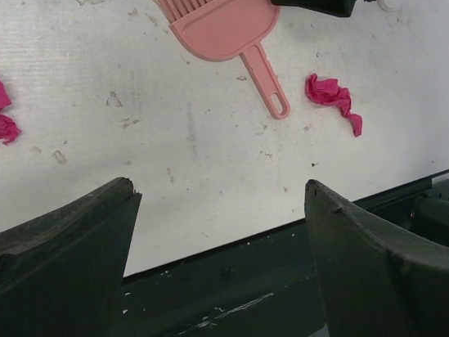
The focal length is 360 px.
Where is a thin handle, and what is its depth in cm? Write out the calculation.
Pixel: (262, 74)
Endpoints: (249, 48), (284, 118)
Apparent span = √((284 − 249)² + (118 − 48)²) = 78 px
Real span ≈ 8.0 cm
Depth = focal length × real span ÷ apparent span = 360 × 8.0 ÷ 78 = 36.9 cm
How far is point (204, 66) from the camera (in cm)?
32.1
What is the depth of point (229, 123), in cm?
33.8
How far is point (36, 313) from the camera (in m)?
0.075
